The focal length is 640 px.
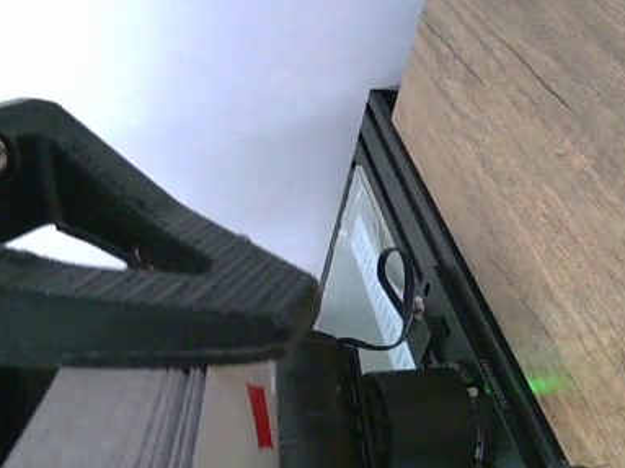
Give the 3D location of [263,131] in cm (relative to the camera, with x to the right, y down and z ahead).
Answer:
(-4.2, -9.0, 56.9)

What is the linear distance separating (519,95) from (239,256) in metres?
0.28

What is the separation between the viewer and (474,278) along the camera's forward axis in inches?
15.21

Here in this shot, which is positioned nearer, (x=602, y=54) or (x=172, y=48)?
(x=602, y=54)

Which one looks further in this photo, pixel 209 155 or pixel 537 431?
pixel 209 155

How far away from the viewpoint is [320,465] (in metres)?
0.29

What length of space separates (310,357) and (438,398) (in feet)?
0.24

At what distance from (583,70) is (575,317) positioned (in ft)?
0.36

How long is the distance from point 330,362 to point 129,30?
312 millimetres

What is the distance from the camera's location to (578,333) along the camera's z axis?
28.1 centimetres

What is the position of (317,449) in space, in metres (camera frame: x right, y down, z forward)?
(0.002, 0.100, 0.290)

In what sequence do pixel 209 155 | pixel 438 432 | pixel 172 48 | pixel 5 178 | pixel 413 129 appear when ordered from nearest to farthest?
pixel 5 178 → pixel 438 432 → pixel 413 129 → pixel 172 48 → pixel 209 155

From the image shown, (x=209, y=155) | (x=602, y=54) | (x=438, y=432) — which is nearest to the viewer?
(x=602, y=54)

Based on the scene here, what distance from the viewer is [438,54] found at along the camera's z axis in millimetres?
429

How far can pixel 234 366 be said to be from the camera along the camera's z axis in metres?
0.09

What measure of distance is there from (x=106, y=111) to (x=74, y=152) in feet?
1.44

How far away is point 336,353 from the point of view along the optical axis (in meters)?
0.33

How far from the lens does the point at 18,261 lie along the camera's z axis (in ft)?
0.28

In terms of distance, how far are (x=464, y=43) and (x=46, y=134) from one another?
326mm

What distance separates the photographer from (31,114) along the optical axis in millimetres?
121

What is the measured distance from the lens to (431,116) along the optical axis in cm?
43.6

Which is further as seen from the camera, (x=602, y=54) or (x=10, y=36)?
(x=10, y=36)

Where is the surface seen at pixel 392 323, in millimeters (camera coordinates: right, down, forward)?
(63, 70, 492)
